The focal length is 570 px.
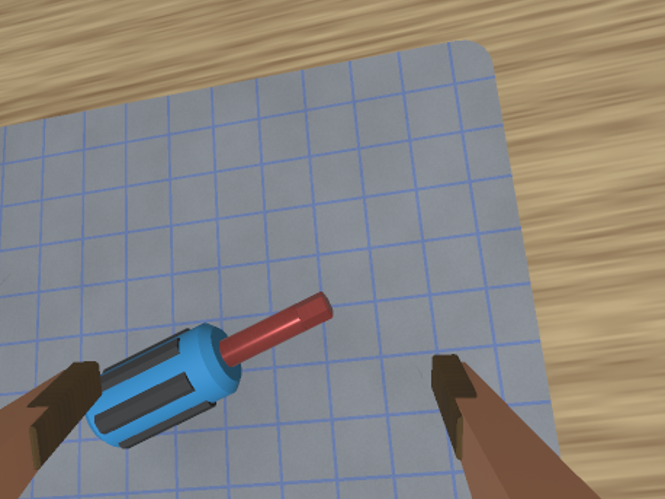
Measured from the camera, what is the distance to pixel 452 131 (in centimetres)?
20.6

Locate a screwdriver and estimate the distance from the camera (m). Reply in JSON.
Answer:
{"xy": [189, 373], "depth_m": 0.183}

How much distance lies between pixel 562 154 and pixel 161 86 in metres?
0.16

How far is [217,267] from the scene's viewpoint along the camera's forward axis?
217mm

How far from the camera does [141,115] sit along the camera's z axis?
0.777 ft

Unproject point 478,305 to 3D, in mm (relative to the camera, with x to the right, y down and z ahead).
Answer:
(50, 19, 193)

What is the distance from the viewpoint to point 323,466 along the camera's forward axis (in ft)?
0.64

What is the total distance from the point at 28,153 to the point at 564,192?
21.9 centimetres

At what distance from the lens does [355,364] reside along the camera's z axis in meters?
0.20

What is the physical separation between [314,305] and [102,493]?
0.11 meters

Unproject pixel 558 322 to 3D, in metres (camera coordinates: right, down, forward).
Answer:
(0.075, 0.024, 0.187)

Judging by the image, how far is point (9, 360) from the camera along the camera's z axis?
0.23 meters

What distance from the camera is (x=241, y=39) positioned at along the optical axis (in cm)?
23.4

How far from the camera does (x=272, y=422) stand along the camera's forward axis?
0.661 feet
